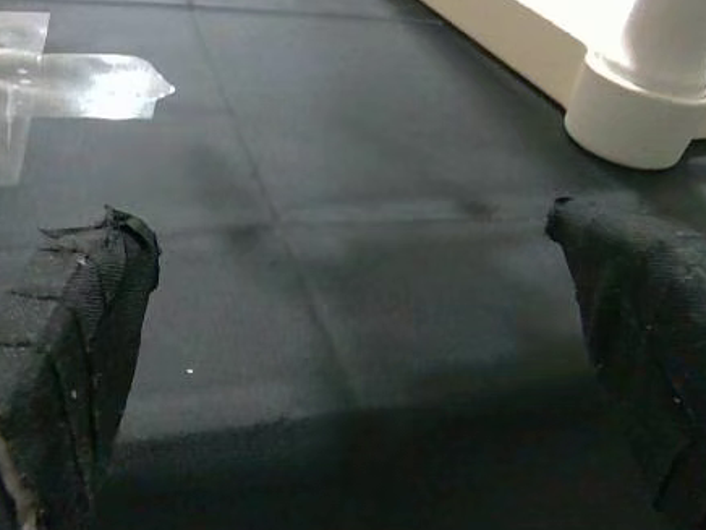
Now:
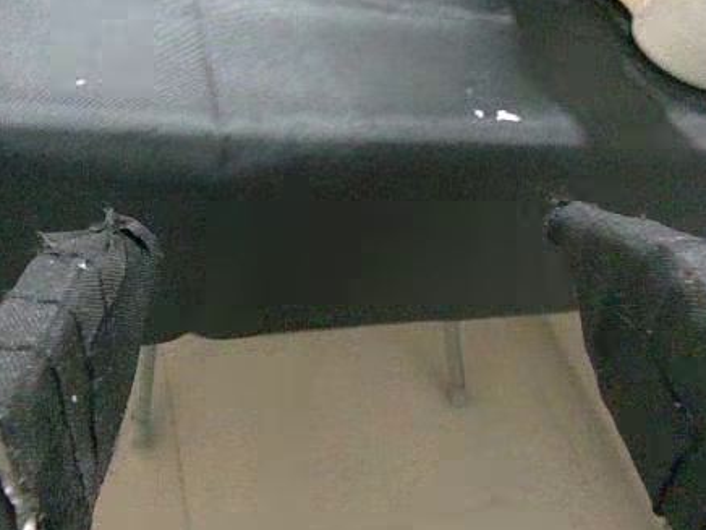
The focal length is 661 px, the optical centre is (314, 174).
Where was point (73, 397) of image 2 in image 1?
on the gripper
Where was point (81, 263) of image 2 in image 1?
on the gripper
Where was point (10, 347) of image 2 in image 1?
on the gripper
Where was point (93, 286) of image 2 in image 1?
on the gripper
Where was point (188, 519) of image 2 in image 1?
out of view
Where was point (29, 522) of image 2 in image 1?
on the gripper
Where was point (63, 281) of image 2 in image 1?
on the gripper
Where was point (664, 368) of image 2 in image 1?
on the gripper
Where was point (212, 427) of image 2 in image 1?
out of view
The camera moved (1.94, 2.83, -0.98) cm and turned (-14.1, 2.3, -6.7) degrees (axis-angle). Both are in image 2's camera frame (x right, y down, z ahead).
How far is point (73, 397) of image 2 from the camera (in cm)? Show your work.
Same point in image 1: it moves with the camera, so can't triangulate
Estimated depth ≈ 7.0 cm
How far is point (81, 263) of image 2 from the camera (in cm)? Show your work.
Same point in image 1: it moves with the camera, so can't triangulate
Estimated depth ≈ 7.8 cm
